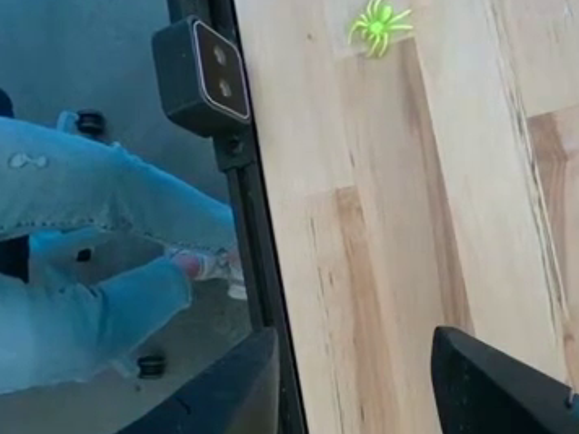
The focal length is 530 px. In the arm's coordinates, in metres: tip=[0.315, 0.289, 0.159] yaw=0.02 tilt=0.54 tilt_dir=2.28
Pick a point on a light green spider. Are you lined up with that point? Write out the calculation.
Light green spider: pixel (379, 21)
Going straight down, the gripper lands at: (452, 310)
Offset right in the image ≈ -0.035 m
Offset up in the image ≈ 0.152 m
Image right, in the arm's axes = (cos(yaw), sin(yaw)) = (cos(0.02), sin(0.02)) = (1.000, 0.020)
Image up, in the arm's axes = (-sin(yaw), cos(yaw)) = (-0.020, 1.000)
Move = offset right × image right + offset up × image up = -0.035 × (1.000, 0.020) + 0.152 × (-0.020, 1.000) = (-0.038, 0.151) m
Goal = tip + move = (0.315, 0.289) + (-0.038, 0.151) = (0.277, 0.440) m
Length of the move = √((-0.038)² + 0.151²) = 0.156 m
Lined up (within 0.02 m)? 0.156 ≥ 0.02, so no
